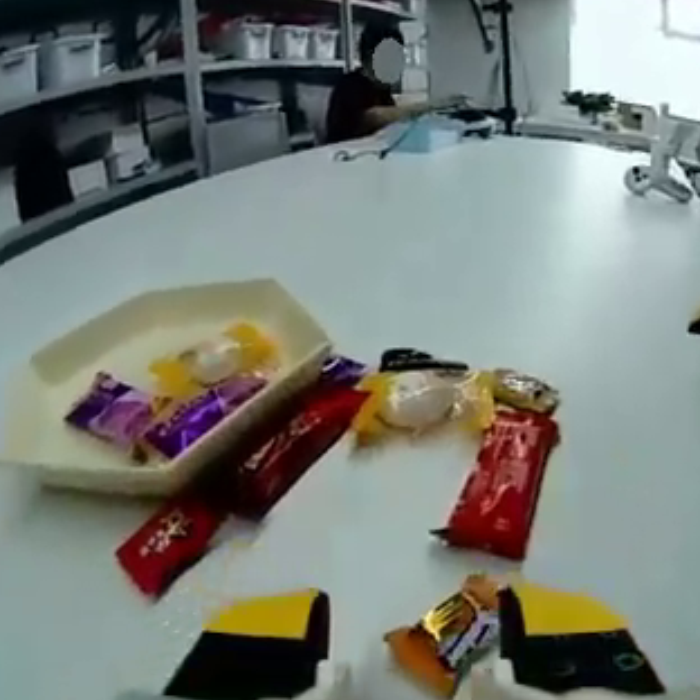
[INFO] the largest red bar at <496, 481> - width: 0.029 meters.
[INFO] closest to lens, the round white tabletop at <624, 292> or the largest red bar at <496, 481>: The largest red bar.
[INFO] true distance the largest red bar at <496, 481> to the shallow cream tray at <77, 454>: 0.220 meters.
